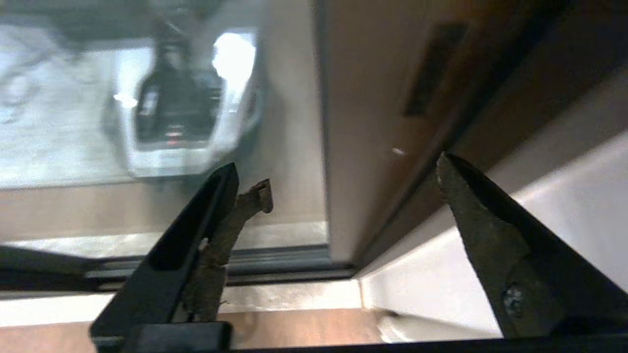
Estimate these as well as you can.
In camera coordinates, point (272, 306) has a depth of 1.113 m.
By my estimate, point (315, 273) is 1.132 m from the camera.
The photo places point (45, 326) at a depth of 1.242 m.
